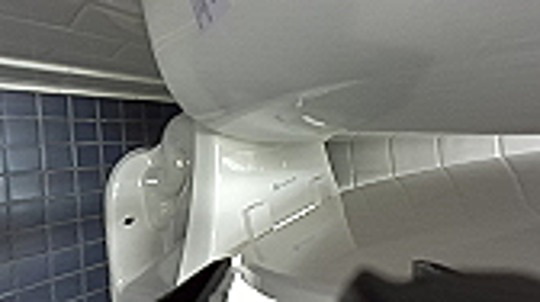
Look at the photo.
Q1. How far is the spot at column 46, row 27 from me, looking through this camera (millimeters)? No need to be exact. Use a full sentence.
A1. The camera sees the spot at column 46, row 27 at a depth of 394 millimetres.

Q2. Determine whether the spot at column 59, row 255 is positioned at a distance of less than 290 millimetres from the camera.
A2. No

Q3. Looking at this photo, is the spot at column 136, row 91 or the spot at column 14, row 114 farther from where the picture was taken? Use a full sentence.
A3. Looking at the spot at column 136, row 91 and the spot at column 14, row 114, the one further back is the spot at column 136, row 91.

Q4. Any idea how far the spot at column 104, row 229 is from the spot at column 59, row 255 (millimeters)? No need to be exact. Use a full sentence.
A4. The spot at column 59, row 255 lies at a distance from the spot at column 104, row 229 of about 88 millimetres.

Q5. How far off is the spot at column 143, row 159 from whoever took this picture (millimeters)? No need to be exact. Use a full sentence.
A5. Seen from the camera, the spot at column 143, row 159 lies at a depth of 655 millimetres.

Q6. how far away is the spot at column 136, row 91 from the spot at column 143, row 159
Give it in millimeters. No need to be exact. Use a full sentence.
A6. Going straight from the spot at column 143, row 159 to the spot at column 136, row 91 covers 155 millimetres.

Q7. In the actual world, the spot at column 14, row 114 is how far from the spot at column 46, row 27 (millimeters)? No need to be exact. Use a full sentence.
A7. Going straight from the spot at column 14, row 114 to the spot at column 46, row 27 covers 231 millimetres.

